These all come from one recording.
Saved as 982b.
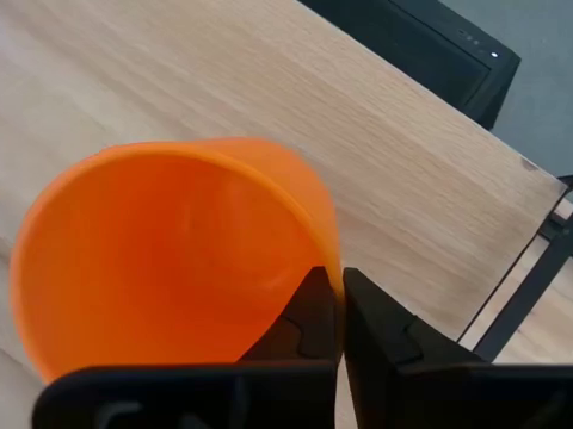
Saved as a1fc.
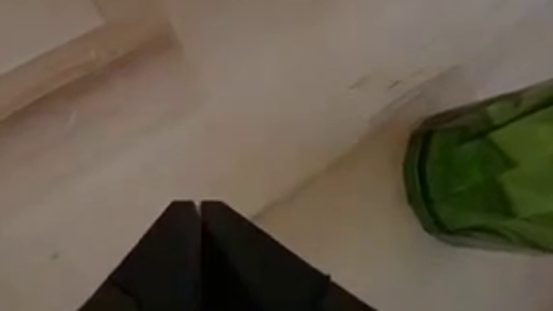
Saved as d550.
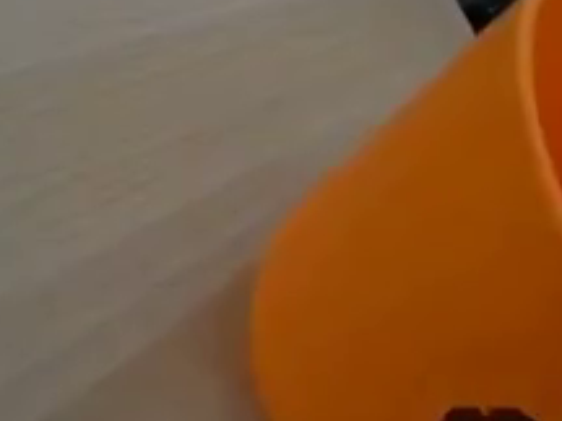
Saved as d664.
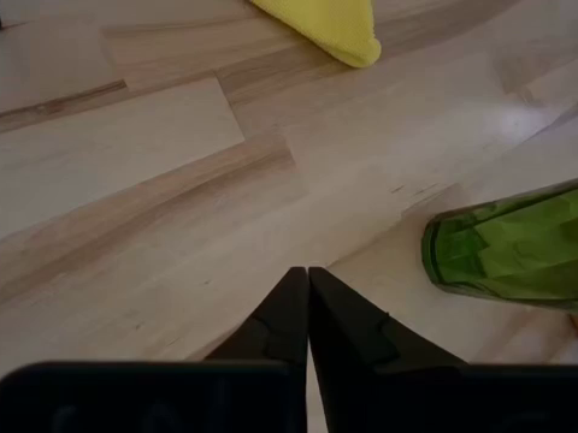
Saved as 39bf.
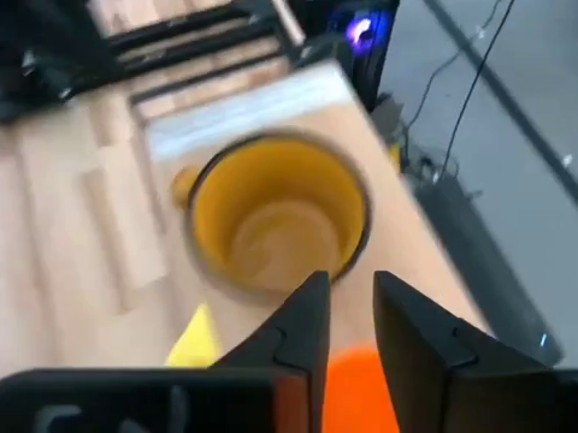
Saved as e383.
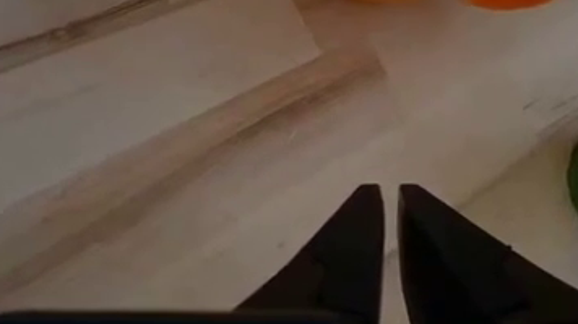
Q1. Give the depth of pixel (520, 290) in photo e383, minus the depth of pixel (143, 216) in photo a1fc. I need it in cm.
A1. -16.6 cm

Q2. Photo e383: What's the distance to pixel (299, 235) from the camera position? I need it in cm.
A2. approximately 22.5 cm

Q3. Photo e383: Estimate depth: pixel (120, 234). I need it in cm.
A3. approximately 20.5 cm

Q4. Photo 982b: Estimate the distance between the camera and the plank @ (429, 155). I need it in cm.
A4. approximately 21.7 cm

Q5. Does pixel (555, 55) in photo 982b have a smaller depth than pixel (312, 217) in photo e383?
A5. no

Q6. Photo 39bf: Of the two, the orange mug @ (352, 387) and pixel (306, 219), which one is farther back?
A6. pixel (306, 219)

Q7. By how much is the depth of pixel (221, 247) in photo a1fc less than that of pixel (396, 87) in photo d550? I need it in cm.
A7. 15.0 cm

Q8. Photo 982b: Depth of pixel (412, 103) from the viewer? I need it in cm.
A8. approximately 21.9 cm

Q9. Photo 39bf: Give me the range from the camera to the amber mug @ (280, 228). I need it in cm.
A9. approximately 28.3 cm

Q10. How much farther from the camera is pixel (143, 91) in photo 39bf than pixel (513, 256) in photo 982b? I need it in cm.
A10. 38.6 cm

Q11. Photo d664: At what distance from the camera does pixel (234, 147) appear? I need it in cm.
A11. approximately 22.9 cm

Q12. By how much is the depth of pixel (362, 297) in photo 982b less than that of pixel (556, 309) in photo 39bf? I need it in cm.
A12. 111.3 cm

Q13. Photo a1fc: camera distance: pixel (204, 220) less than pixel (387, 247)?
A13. yes

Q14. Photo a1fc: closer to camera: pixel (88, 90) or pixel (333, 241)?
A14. pixel (88, 90)

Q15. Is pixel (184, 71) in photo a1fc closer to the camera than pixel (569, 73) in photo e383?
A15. yes

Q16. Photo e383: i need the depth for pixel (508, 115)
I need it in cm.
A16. approximately 26.7 cm

